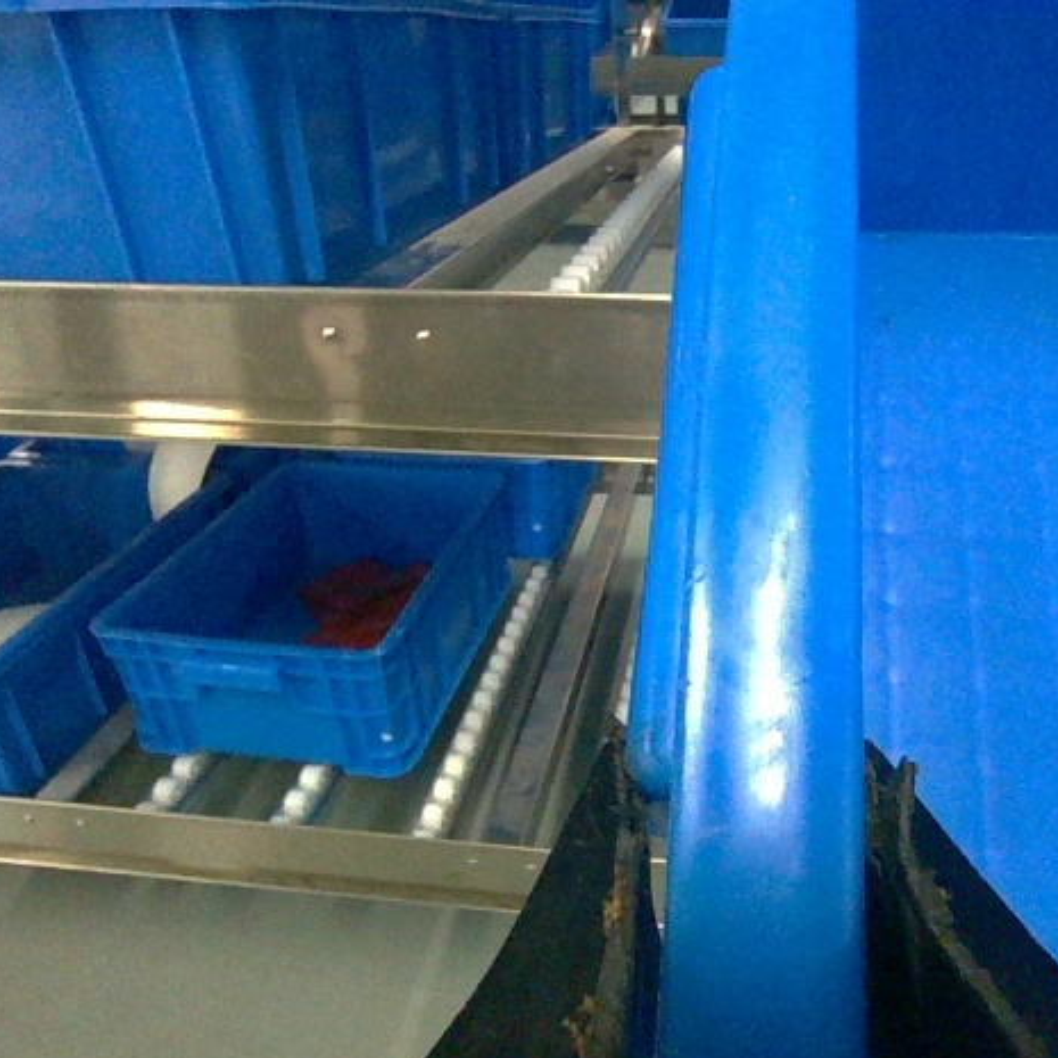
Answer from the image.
Can the hand, opened 0.9 metres, get around the smaller blue bin at x=203, y=642? Reply YES or NO. Answer: YES.
Which one is closer up, the smaller blue bin at x=203, y=642 or the small blue bin at x=32, y=533? Answer: The smaller blue bin.
